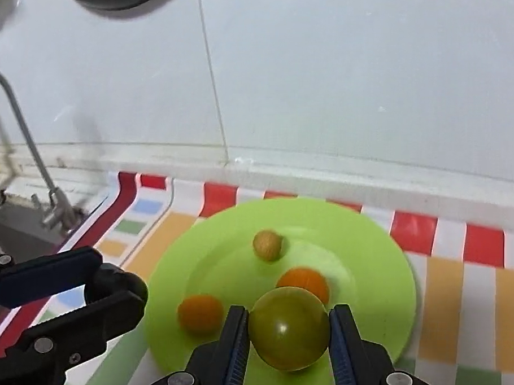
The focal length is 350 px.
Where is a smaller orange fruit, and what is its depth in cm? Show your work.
Location: (200, 314)
Edges: (200, 294), (200, 335)
Span in pixels = 335 - 294 = 41 px
Actual span ≈ 3.0 cm
Distance from the camera = focal length · actual span / span in pixels = 350 · 3.0 / 41 = 25.6 cm
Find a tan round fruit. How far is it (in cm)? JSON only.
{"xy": [266, 243], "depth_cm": 30.2}
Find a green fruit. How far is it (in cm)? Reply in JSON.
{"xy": [288, 322], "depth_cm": 10.9}
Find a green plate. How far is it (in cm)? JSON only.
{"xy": [366, 271], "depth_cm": 28.4}
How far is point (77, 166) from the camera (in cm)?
45.2
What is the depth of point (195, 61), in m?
0.308
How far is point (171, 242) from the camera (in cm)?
34.9
